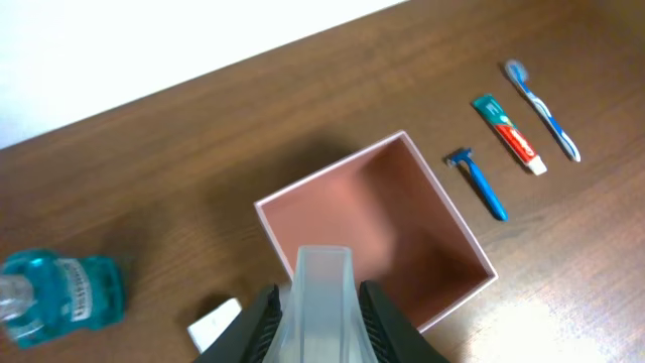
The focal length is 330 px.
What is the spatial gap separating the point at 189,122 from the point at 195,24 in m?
0.127

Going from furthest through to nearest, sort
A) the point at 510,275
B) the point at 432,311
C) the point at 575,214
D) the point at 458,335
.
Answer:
the point at 575,214
the point at 510,275
the point at 458,335
the point at 432,311

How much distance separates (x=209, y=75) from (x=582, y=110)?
0.609 m

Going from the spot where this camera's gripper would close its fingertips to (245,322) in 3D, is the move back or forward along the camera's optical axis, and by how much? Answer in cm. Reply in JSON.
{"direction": "back", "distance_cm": 2.7}

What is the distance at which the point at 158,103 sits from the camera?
18.11 inches

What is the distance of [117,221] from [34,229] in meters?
0.094

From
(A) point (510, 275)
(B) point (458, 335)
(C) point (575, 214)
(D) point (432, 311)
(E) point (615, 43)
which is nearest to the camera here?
(D) point (432, 311)

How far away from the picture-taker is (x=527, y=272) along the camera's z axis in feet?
1.471

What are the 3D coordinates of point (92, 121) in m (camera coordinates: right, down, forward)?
(-0.315, -0.083, 0.441)

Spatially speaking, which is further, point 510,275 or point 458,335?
point 510,275

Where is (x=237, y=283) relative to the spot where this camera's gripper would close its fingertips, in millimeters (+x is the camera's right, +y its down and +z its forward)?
(-105, 91, 306)

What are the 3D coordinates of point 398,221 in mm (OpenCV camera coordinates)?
(103, 53, 448)

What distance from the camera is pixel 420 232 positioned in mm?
442

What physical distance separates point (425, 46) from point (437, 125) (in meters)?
0.147

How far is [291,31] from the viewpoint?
1.636ft

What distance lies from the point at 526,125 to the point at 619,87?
21.5 centimetres

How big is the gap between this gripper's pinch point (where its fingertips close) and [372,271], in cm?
34.5

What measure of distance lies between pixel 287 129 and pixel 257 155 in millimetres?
59

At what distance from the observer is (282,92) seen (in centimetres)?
48.9

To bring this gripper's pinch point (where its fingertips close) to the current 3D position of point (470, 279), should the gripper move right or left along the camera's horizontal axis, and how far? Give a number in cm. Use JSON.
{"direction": "right", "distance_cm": 17.3}

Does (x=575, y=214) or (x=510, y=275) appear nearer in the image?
(x=510, y=275)

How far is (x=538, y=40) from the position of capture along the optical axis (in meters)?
0.582

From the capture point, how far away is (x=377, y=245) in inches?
17.11

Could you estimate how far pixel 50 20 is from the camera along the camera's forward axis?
31.2cm

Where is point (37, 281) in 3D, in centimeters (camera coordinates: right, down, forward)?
(-22.9, 8.0, 26.0)

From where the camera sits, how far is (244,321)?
0.069 metres
